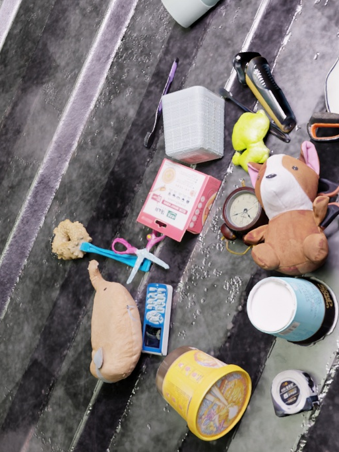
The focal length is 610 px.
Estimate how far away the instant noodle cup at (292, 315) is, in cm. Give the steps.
Edge pixels: (246, 310), (338, 310)
Physical span parallel to the image plane ≈ 13.5 cm
Span in the image = 338 - 246 = 92 px
Distance from the camera = focal length · physical span / span in the image = 610 · 13.5 / 92 = 89.5 cm
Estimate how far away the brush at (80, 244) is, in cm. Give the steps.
Edge pixels: (51, 248), (151, 262)
Physical span parallel to the image plane ≈ 19.5 cm
Span in the image = √((151 - 51)² + (262 - 248)²) = 101 px
Distance from the camera = focal length · physical span / span in the image = 610 · 19.5 / 101 = 117.8 cm
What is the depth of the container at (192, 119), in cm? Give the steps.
Edge pixels: (193, 86), (193, 164)
Physical span parallel to the image plane ≈ 13.9 cm
Span in the image = 164 - 86 = 78 px
Distance from the camera = focal length · physical span / span in the image = 610 · 13.9 / 78 = 108.7 cm
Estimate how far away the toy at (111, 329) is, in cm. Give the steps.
Edge pixels: (97, 261), (100, 380)
Physical span parallel to the image plane ≈ 21.3 cm
Span in the image = √((100 - 97)² + (380 - 261)²) = 119 px
Distance from the camera = focal length · physical span / span in the image = 610 · 21.3 / 119 = 109.2 cm
